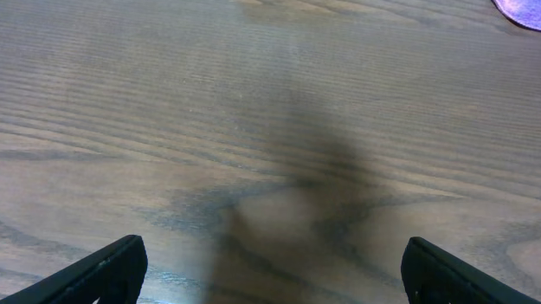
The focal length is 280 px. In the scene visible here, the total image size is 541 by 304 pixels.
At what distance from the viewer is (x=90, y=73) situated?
236mm

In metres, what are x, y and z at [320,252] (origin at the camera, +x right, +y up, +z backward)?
(0.033, -0.066, -0.183)

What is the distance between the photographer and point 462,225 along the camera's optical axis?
0.637 ft

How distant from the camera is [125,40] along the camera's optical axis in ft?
0.828

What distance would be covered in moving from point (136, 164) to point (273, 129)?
105 mm

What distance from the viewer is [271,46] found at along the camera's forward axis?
0.841 ft

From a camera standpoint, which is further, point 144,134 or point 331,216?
point 144,134

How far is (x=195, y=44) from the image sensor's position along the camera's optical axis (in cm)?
25.4

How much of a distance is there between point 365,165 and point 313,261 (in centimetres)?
8.0

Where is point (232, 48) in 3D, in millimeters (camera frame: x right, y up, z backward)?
(-34, 93, -253)

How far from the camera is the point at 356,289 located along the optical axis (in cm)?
17.5

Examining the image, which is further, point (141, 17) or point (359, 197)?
point (141, 17)

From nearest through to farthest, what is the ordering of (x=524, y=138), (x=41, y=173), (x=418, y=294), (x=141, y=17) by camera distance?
(x=418, y=294), (x=41, y=173), (x=524, y=138), (x=141, y=17)

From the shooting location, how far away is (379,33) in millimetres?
270

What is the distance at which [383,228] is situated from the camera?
192mm

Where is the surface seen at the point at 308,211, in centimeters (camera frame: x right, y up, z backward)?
(2.6, -4.1, -19.4)

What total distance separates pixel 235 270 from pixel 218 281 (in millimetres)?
12

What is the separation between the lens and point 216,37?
258 millimetres

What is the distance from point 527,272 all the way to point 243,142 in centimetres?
21.0

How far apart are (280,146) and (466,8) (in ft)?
0.849

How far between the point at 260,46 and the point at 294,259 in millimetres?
183

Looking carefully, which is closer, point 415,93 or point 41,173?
point 41,173

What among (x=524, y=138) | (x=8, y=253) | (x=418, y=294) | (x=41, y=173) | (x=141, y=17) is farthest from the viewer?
(x=141, y=17)
